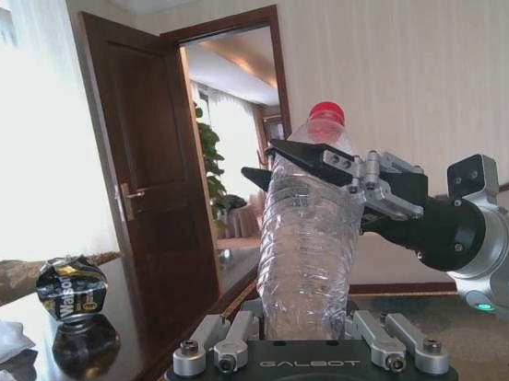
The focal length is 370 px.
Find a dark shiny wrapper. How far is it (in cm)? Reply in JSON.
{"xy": [71, 284], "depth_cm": 54.1}
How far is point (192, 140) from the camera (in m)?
2.860
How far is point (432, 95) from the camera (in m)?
2.369
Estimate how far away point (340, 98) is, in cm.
251.0
